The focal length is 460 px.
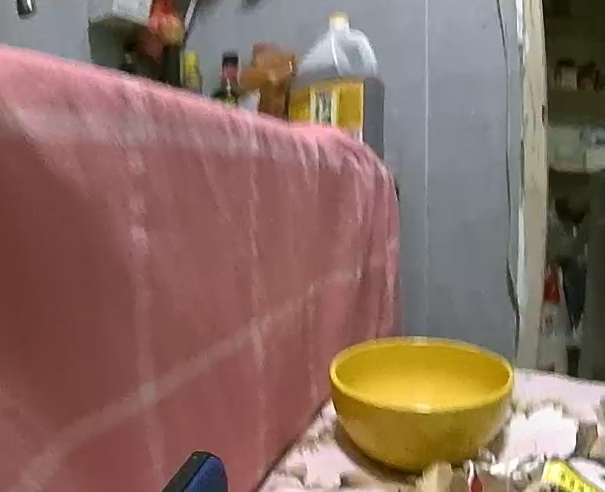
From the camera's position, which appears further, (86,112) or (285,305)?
(285,305)

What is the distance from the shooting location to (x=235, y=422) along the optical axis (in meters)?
0.249

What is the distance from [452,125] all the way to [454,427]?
0.572 meters

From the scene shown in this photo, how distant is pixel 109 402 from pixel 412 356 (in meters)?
0.283

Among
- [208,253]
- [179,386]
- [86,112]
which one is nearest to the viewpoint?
[86,112]

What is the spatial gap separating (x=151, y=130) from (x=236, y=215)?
0.081m

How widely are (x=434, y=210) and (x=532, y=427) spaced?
472mm

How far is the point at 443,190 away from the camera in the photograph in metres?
0.718

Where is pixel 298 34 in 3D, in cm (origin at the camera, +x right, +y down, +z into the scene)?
(-2.6, -39.7, 79.3)

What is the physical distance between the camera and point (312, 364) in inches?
14.45

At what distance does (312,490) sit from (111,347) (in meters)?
0.164

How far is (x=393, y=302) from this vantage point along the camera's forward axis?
1.936ft

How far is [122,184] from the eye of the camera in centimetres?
16.2

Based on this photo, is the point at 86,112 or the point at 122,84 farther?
the point at 122,84

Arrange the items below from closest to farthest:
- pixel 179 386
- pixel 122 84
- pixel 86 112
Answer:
1. pixel 86 112
2. pixel 122 84
3. pixel 179 386

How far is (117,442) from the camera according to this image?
15.9 centimetres

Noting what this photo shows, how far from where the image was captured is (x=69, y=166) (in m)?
0.135

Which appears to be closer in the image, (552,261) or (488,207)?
(488,207)

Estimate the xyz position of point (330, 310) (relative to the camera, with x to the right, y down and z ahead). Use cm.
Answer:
(2.5, 5.7, 39.9)

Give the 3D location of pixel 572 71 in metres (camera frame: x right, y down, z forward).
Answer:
(1.141, -0.850, 1.692)

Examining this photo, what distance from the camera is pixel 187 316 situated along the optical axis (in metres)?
0.206

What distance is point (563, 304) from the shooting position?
1447 mm

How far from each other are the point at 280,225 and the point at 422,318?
508mm
